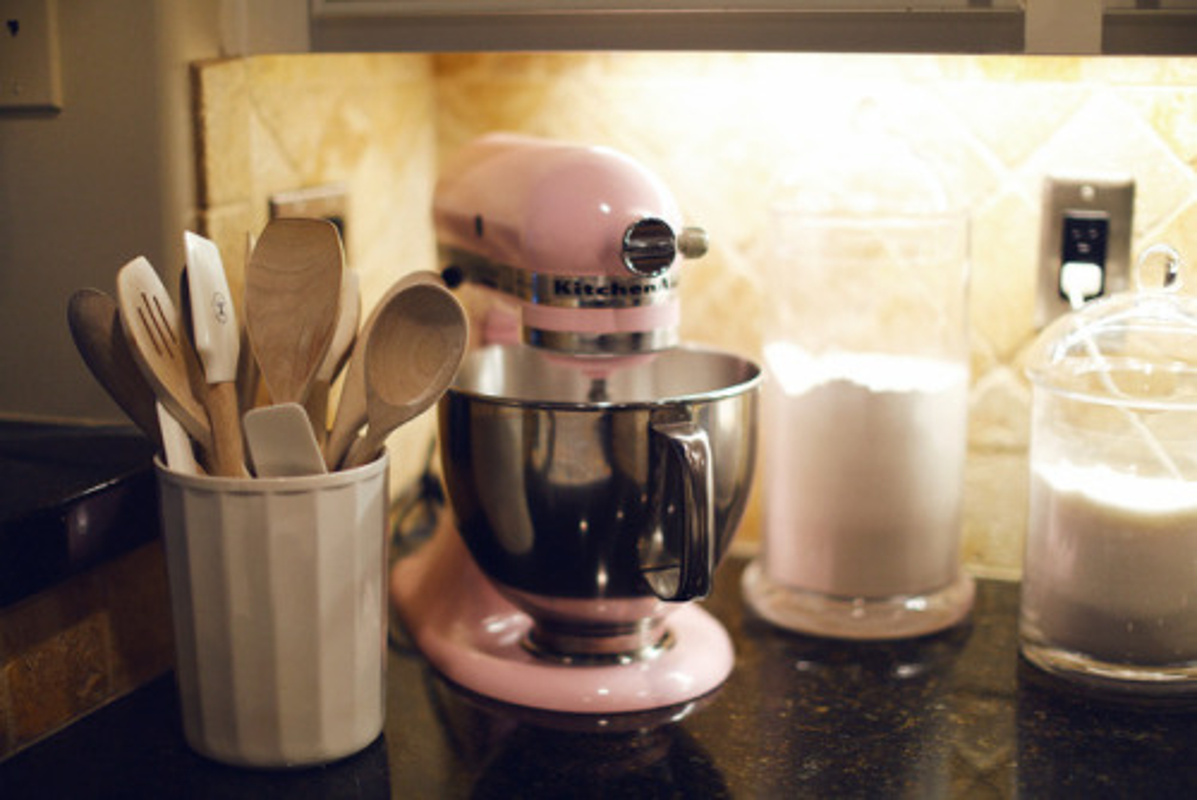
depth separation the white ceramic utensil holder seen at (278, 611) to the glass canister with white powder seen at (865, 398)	0.7 feet
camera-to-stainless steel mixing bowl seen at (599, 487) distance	4.4 feet
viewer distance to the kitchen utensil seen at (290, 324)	4.3 feet
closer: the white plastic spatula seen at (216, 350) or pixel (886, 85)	the white plastic spatula seen at (216, 350)
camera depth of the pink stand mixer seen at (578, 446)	4.4 feet
